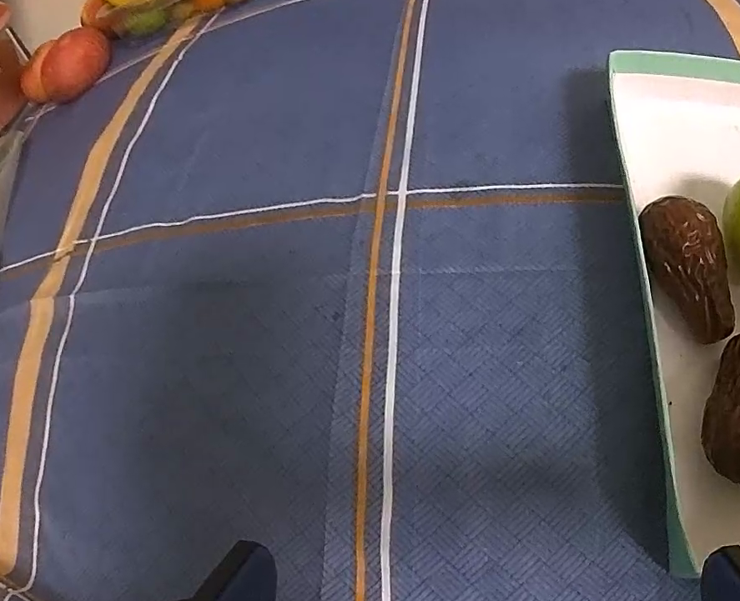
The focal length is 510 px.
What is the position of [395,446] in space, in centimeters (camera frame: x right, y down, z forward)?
(0.8, 5.1, 17.3)

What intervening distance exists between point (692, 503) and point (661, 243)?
88 millimetres

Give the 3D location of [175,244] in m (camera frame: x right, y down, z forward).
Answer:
(-0.104, -0.032, 0.258)

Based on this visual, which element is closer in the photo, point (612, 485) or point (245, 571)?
point (245, 571)

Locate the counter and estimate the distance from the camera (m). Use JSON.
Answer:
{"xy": [276, 309], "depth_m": 0.217}

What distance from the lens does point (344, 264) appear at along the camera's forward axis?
21.8 centimetres

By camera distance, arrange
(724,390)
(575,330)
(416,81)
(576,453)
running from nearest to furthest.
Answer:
(724,390) → (576,453) → (575,330) → (416,81)

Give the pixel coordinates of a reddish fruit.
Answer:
[67,65]

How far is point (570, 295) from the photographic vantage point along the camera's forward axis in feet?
0.595

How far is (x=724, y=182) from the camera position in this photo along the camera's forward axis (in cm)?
18.4

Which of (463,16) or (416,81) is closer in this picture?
(416,81)

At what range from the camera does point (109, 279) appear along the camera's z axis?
26.4 cm

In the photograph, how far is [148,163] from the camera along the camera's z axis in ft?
1.003

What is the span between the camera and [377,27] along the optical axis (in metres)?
0.304

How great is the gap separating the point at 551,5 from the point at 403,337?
24.2 centimetres

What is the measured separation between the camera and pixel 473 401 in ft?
0.567

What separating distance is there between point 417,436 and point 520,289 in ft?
0.222

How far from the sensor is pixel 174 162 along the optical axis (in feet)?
0.968

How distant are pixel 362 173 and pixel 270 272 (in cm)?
6.3
